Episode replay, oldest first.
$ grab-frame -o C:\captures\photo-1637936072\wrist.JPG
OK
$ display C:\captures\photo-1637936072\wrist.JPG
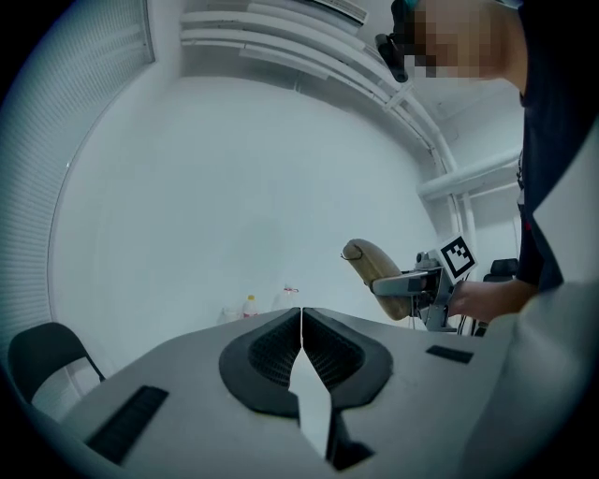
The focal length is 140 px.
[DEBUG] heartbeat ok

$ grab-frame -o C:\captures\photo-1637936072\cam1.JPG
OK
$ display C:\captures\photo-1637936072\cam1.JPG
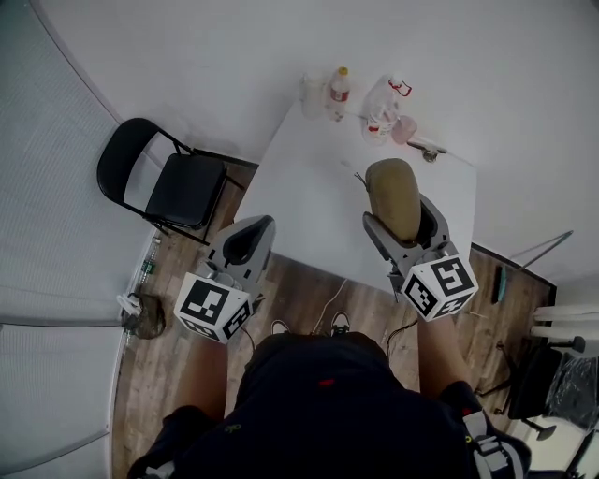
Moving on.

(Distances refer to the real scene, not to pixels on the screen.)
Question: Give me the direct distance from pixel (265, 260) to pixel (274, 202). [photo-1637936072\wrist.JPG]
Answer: 31.3 centimetres

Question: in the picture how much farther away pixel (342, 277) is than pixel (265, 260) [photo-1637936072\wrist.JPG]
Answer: 14.8 centimetres

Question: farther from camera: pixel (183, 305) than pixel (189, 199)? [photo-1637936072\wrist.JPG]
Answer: No

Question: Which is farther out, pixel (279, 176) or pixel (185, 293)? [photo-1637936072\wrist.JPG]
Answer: Pixel (279, 176)

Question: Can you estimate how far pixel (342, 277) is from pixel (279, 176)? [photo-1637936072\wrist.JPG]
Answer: 71.1 centimetres

